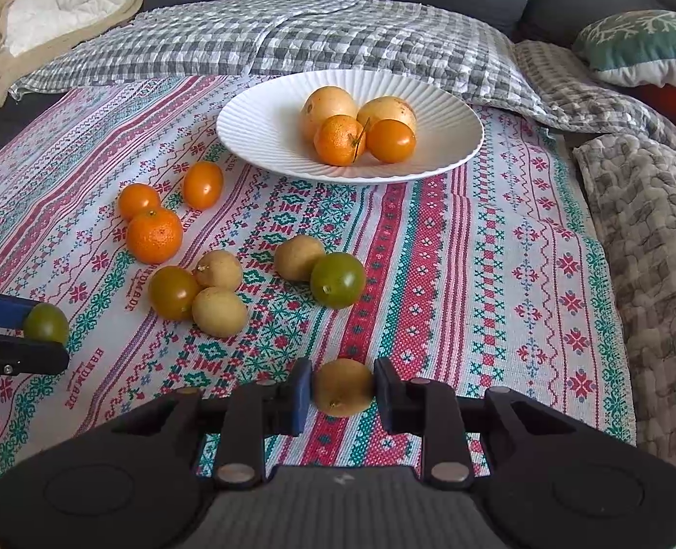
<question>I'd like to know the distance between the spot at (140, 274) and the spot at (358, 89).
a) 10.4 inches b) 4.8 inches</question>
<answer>a) 10.4 inches</answer>
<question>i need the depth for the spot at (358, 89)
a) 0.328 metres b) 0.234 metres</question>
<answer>a) 0.328 metres</answer>
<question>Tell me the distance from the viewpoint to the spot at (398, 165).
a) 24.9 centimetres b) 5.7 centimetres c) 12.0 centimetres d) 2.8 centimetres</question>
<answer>a) 24.9 centimetres</answer>
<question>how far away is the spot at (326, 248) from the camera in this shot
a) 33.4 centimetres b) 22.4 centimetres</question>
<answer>b) 22.4 centimetres</answer>
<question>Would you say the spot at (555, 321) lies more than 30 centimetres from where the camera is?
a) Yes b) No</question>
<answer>b) No</answer>
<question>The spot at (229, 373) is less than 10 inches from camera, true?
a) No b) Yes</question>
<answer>b) Yes</answer>
